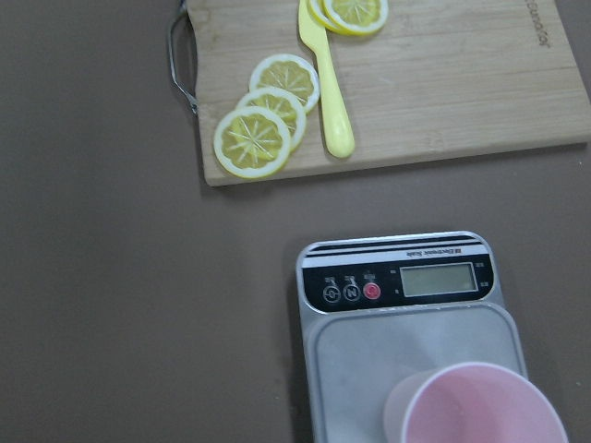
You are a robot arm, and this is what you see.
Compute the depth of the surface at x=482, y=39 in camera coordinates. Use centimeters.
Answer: ~39.6 cm
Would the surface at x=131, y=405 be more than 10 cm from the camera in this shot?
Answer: Yes
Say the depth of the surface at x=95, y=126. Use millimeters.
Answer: ~381 mm
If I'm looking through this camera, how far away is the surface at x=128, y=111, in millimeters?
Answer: ~385 mm
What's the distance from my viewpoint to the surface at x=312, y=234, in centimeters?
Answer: ~35.6 cm
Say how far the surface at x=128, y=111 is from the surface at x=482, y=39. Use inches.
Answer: ~13.0 in
